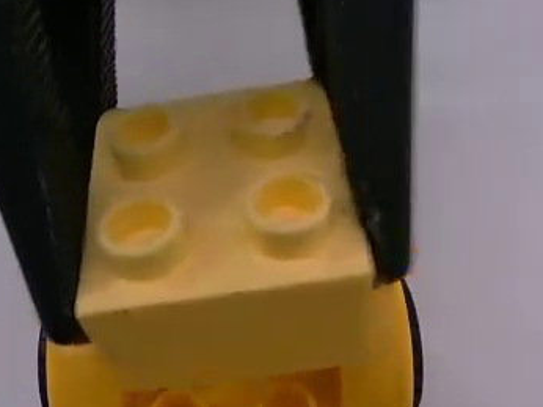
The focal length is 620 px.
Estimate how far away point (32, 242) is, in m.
0.066
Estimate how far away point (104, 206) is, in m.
0.074
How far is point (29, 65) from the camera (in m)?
0.063
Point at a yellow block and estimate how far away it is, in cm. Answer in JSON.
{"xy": [228, 261], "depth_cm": 6.8}
